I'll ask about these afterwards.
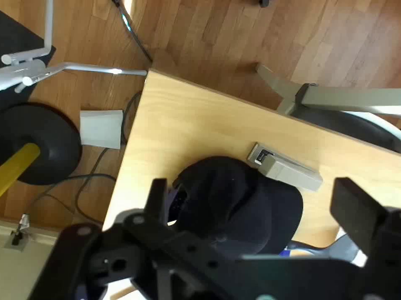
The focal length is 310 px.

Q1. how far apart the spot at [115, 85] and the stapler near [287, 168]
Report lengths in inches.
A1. 34.2in

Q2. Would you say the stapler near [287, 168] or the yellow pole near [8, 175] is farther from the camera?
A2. the yellow pole

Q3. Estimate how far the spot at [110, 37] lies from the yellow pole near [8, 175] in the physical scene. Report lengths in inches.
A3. 23.3in

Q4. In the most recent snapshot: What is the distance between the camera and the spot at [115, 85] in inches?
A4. 46.3in

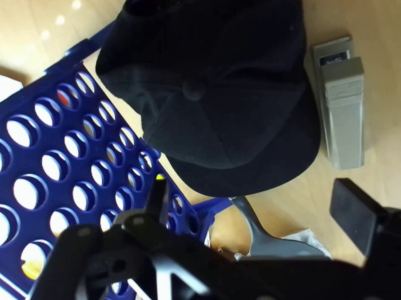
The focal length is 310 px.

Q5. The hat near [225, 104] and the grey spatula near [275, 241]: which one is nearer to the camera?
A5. the hat

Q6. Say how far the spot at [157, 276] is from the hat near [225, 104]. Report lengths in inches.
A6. 6.1in

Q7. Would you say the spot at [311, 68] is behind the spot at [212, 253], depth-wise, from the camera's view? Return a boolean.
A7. true

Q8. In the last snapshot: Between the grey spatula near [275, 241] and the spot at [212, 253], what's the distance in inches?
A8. 14.1in

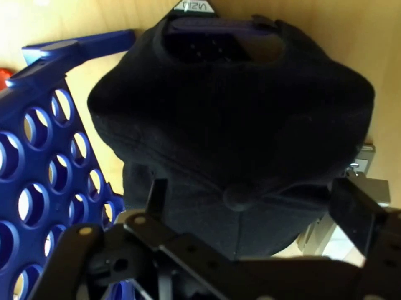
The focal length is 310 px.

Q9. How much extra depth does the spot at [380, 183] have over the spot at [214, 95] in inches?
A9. 2.5in

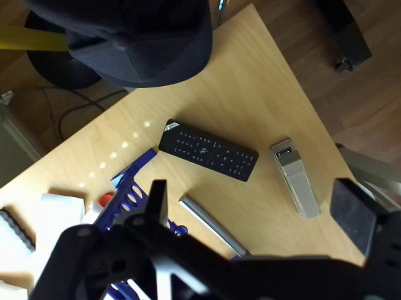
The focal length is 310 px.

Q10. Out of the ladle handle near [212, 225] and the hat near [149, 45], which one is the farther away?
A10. the ladle handle

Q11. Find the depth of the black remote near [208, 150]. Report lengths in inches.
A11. 19.5in

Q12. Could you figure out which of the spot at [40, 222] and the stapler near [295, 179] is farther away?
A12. the spot at [40, 222]

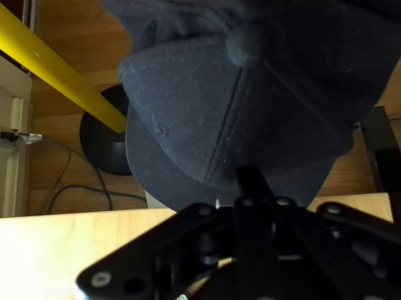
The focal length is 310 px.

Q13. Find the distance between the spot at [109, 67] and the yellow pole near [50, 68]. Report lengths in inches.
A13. 22.8in

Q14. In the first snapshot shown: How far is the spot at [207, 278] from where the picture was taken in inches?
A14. 3.1in

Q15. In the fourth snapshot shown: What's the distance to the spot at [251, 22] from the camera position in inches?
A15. 18.2in

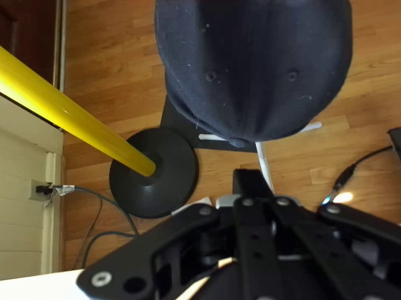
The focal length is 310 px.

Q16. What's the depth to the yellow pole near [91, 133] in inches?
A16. 28.9in

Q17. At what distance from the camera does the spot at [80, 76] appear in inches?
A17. 54.7in

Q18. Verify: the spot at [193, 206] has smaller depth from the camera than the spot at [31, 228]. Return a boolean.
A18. true

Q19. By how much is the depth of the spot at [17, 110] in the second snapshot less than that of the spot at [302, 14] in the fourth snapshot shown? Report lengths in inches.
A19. 35.6in

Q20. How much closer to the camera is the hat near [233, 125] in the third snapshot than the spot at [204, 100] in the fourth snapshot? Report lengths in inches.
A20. 12.7in

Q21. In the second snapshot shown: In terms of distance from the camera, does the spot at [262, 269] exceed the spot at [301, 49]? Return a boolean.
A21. false

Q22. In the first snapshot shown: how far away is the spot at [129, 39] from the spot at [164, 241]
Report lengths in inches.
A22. 45.4in

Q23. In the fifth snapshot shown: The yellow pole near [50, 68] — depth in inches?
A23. 25.4in

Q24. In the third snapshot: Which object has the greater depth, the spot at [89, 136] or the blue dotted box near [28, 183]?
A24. the spot at [89, 136]

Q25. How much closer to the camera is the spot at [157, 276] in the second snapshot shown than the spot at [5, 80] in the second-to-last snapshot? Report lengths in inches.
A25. 38.6in

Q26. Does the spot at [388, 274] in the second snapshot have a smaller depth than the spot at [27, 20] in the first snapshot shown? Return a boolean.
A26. true

